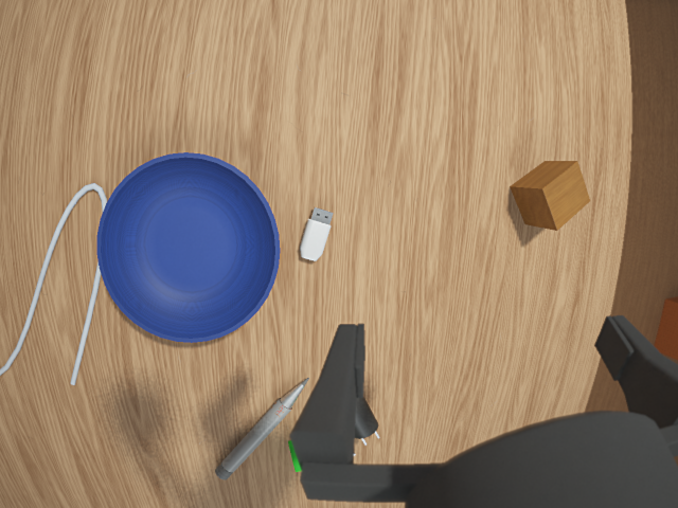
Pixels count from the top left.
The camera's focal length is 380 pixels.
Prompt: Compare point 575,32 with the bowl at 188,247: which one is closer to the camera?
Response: The bowl at 188,247 is closer.

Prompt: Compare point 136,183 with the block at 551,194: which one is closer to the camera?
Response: Point 136,183 is closer.

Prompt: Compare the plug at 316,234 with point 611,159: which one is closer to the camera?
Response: The plug at 316,234 is closer.

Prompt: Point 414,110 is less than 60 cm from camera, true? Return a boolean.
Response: True

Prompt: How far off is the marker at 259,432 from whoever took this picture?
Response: Somewhere near 281 mm.

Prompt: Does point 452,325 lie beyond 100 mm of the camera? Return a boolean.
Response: True

